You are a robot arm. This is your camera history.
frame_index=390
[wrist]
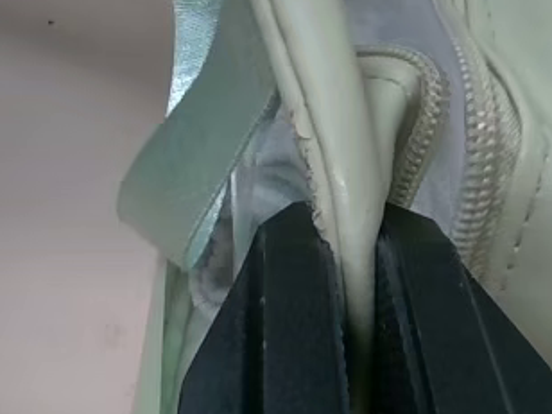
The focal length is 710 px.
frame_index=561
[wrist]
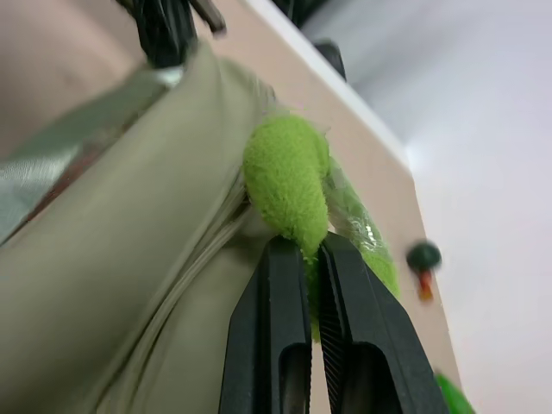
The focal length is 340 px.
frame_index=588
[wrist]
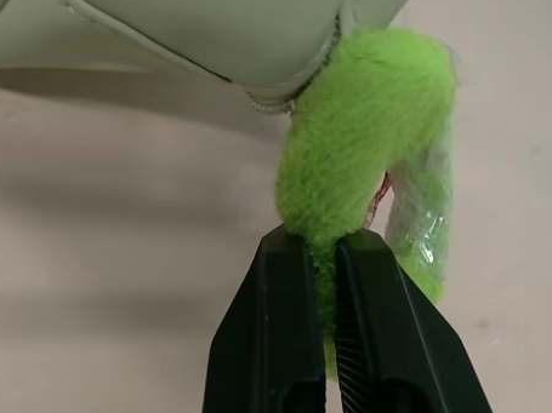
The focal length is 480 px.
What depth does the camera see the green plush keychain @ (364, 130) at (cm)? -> ~8.2 centimeters.
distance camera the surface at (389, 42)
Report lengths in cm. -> ~8.4 centimeters.
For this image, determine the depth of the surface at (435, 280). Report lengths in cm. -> ~11.6 centimeters.
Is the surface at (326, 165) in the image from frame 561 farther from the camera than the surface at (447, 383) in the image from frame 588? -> Yes.
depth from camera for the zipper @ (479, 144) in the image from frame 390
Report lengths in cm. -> ~9.2 centimeters.
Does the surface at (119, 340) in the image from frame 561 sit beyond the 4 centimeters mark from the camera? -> Yes.
